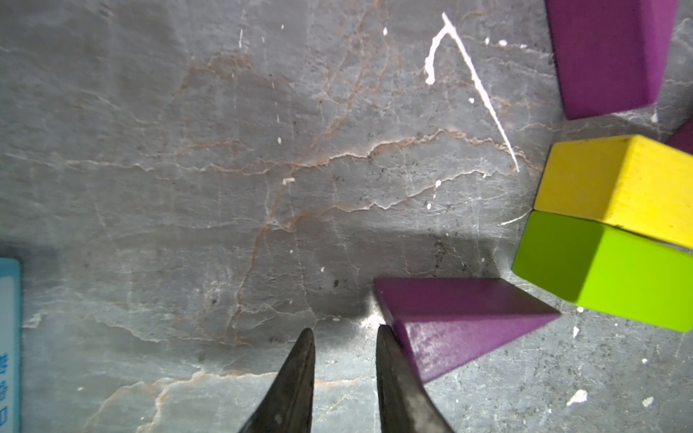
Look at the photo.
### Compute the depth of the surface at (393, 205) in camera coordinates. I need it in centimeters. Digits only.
10.1

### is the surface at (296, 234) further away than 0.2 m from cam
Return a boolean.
False

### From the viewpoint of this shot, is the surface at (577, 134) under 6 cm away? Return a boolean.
False

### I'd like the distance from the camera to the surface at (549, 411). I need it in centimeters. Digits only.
13.0

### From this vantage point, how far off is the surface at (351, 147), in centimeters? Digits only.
9.5

